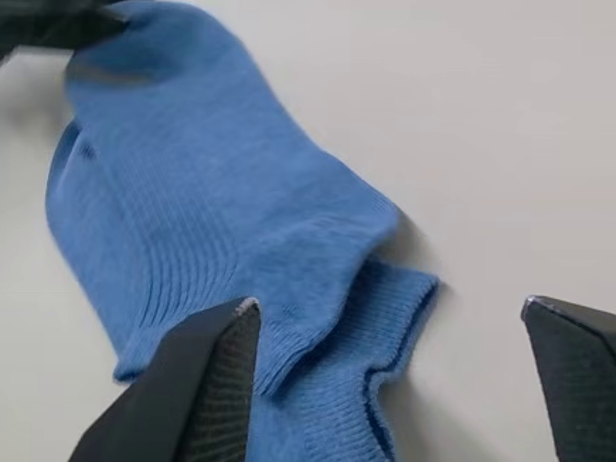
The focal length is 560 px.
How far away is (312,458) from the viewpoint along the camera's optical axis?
0.14 m

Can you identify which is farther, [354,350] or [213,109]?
[213,109]

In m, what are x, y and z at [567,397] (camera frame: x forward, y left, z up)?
(0.083, -0.041, -0.026)

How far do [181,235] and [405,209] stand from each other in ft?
0.27

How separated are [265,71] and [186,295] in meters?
0.12

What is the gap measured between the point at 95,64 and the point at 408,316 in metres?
0.20

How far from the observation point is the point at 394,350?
14.8cm

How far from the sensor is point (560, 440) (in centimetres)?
8.6

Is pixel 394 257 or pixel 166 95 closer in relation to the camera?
pixel 394 257

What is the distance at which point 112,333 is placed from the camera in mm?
201

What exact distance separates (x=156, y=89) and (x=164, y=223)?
3.13 inches

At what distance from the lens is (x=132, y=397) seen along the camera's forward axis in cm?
6.9

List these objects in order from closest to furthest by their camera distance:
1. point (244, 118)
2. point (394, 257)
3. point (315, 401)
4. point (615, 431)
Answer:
point (615, 431) < point (315, 401) < point (394, 257) < point (244, 118)

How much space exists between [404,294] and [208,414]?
0.10 metres

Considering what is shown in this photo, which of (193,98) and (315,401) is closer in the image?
(315,401)

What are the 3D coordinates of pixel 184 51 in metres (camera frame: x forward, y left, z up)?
(0.264, 0.057, 0.082)

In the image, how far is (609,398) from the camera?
0.225 ft

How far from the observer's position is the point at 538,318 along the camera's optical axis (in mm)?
96

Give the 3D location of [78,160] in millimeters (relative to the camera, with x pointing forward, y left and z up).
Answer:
(252, 100, 30)

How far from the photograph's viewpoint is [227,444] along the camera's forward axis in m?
0.08

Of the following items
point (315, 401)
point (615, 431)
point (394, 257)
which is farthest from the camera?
point (394, 257)

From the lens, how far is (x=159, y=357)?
0.07 metres

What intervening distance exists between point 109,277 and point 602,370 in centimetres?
18.4
